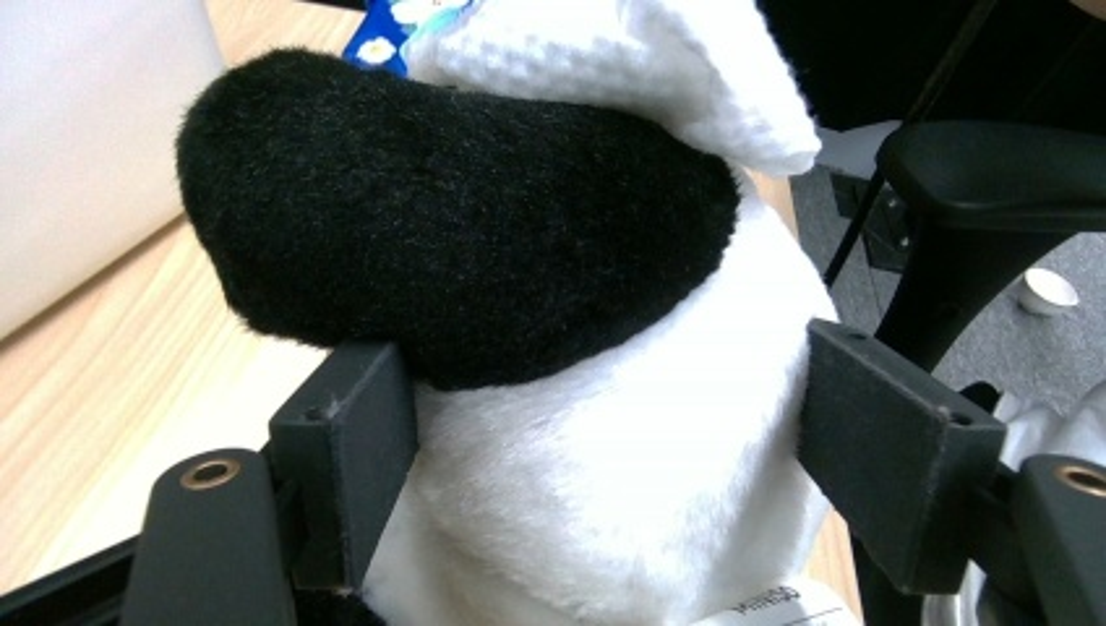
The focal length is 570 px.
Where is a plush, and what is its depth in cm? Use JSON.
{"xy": [496, 212], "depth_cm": 7.8}
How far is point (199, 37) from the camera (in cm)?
27.5
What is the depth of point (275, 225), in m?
0.075
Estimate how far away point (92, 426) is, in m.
0.239
